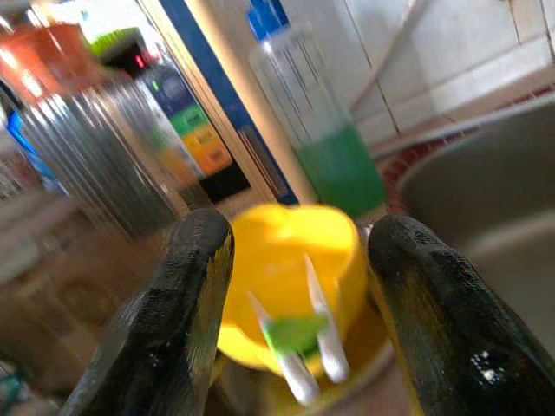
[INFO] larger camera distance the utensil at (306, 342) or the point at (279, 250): the point at (279, 250)
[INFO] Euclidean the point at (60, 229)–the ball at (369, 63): ball not found
